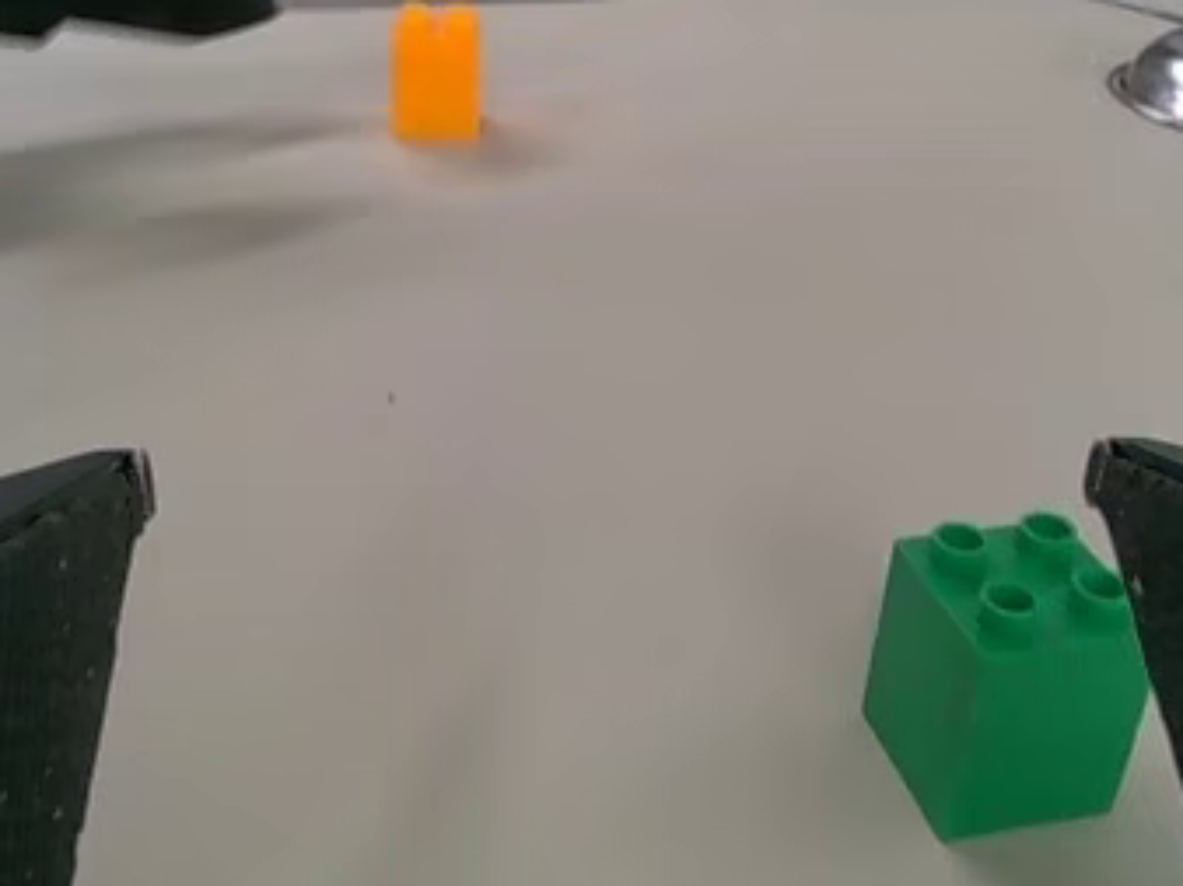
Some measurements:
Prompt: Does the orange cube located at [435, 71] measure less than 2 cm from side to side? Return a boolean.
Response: false

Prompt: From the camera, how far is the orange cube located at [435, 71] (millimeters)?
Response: Around 488 mm.

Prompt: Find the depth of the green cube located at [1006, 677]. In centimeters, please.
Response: It's about 21.2 cm away.

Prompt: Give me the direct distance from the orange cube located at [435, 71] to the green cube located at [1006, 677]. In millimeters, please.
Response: roughly 336 mm

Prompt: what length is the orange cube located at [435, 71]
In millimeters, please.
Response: 47 mm.

